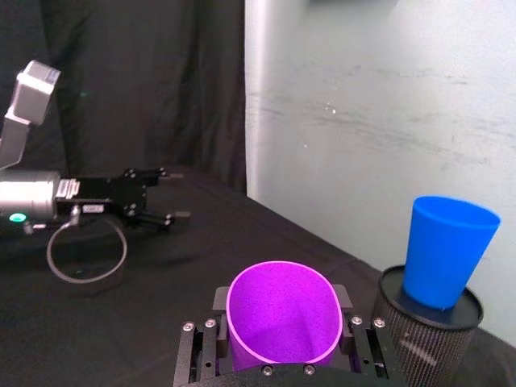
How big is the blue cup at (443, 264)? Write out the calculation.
Real size ≈ 9.7 cm
Edge pixels: (433, 307), (459, 200)
Size in pixels = √((459 - 433)² + (307 - 200)²) = 110 px
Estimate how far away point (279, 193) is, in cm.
108.7
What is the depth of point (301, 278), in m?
0.16
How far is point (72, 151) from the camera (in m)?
0.80
